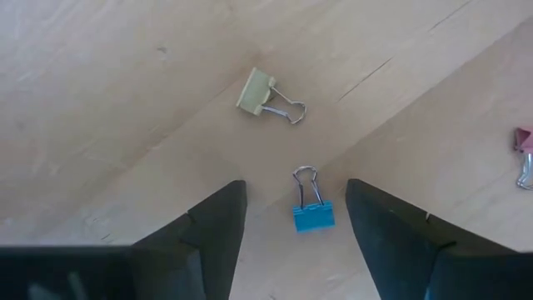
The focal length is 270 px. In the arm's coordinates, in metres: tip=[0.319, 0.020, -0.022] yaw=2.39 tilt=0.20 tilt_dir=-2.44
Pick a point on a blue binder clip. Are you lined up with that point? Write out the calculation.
Blue binder clip: pixel (314, 212)
Going straight down, the gripper lands at: (293, 196)
Error right in the image ≈ 0.006 m
Error up in the image ≈ -0.001 m
Image right, in the arm's axes = (cos(yaw), sin(yaw)) = (cos(2.39), sin(2.39)) = (-0.731, 0.683)
Image up, in the arm's axes = (-sin(yaw), cos(yaw)) = (-0.683, -0.731)
Move = error right × image right + error up × image up = 0.006 × (-0.731, 0.683) + (-0.001) × (-0.683, -0.731) = (-0.004, 0.005) m
New position = tip + move = (0.319, 0.020) + (-0.004, 0.005) = (0.315, 0.025) m
Length of the move = √((-0.004)² + 0.005²) = 0.006 m
Lined up (within 0.02 m)? 0.006 < 0.02, so yes
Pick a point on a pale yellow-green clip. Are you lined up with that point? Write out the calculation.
Pale yellow-green clip: pixel (256, 92)
Going straight down, the gripper lands at: (293, 196)
Error right in the image ≈ -0.015 m
Error up in the image ≈ 0.041 m
Image right, in the arm's axes = (cos(yaw), sin(yaw)) = (cos(2.39), sin(2.39)) = (-0.731, 0.683)
Image up, in the arm's axes = (-sin(yaw), cos(yaw)) = (-0.683, -0.731)
Move = error right × image right + error up × image up = -0.015 × (-0.731, 0.683) + 0.041 × (-0.683, -0.731) = (-0.017, -0.040) m
New position = tip + move = (0.319, 0.020) + (-0.017, -0.040) = (0.302, -0.020) m
Length of the move = √((-0.017)² + (-0.040)²) = 0.043 m
Lined up (within 0.02 m)? 0.043 ≥ 0.02, so no
